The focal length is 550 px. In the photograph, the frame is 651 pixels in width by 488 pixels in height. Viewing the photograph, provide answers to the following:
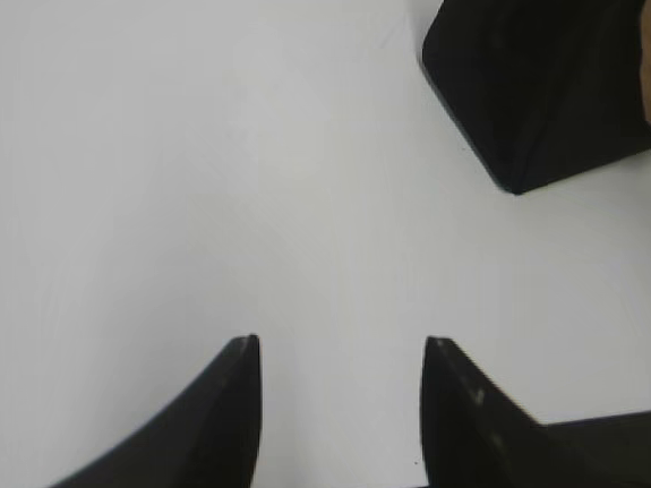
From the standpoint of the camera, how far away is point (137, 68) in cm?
42.7

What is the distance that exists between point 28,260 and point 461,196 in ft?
0.954

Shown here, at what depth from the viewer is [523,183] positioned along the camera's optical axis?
39.7 centimetres

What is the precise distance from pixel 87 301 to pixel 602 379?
13.02 inches

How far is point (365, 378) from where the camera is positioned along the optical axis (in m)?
0.347

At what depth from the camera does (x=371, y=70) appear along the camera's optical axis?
44.0 centimetres

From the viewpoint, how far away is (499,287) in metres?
0.382

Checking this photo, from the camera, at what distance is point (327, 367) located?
34.6cm

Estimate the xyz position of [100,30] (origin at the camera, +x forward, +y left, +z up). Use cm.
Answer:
(44.3, 17.8, 17.0)

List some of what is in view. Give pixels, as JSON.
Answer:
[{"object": "bag", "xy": [558, 78]}]

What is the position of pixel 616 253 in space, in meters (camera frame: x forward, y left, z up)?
(0.404, -0.212, -0.007)

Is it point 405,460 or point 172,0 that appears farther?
point 172,0

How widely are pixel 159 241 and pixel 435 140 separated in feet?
0.698

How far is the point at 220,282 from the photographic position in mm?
356

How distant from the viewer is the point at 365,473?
32.5cm

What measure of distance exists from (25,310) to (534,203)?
35.1cm
